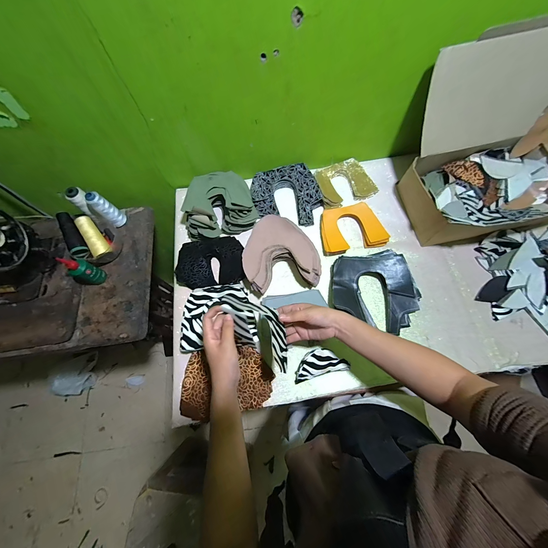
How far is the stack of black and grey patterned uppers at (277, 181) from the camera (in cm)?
64.8
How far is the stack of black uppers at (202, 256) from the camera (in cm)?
58.8
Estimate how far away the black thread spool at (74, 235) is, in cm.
58.5
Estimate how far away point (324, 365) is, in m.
0.492
